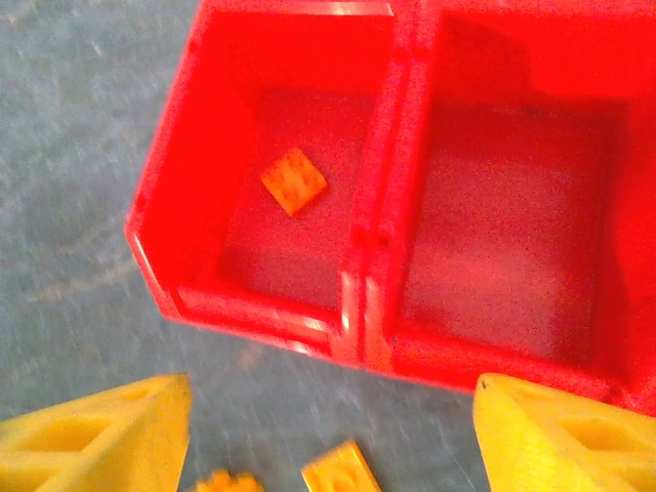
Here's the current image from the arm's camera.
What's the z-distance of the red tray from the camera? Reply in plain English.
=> It's roughly 0.231 m from the lens.
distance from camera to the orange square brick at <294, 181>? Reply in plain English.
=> About 0.256 m.
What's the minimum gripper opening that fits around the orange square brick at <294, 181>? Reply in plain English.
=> Approximately 0.031 m.
